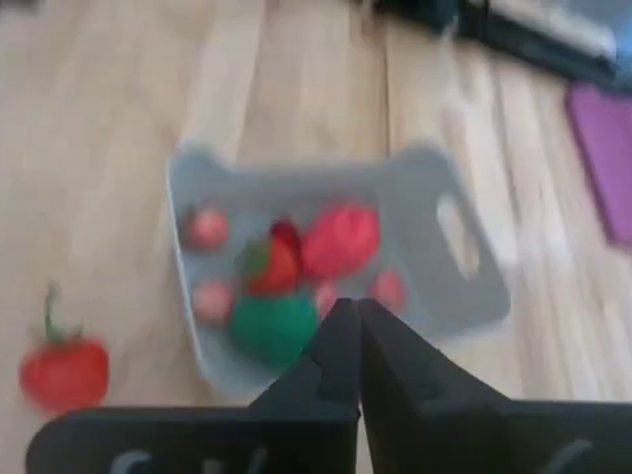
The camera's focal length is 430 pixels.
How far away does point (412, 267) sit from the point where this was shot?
35 cm
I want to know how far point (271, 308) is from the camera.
25 cm
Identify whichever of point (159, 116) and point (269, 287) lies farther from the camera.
point (159, 116)
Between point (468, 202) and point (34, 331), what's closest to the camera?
point (34, 331)
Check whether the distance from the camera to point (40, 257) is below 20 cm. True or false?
false
